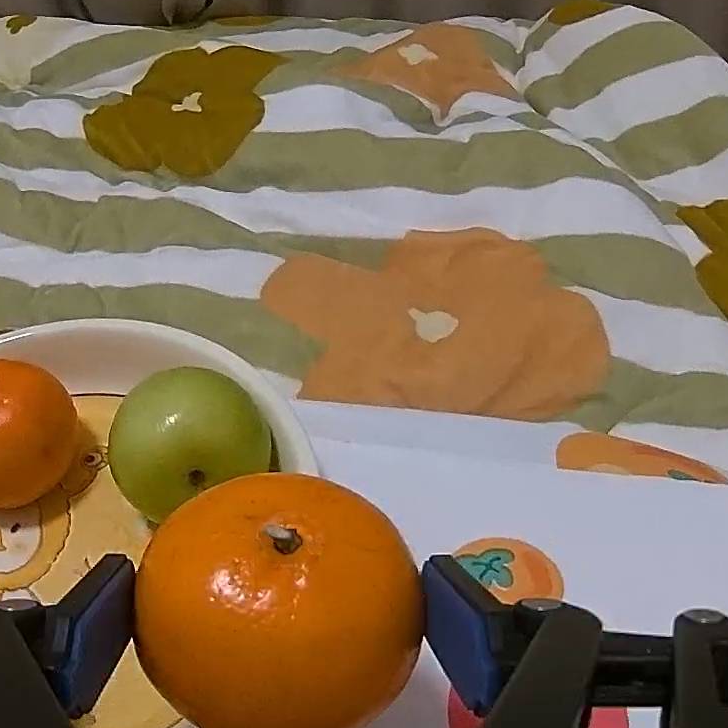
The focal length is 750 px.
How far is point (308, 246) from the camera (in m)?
0.67
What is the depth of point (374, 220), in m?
0.68
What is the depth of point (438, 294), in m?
0.61
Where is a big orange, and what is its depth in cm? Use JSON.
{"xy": [277, 612], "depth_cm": 11.5}
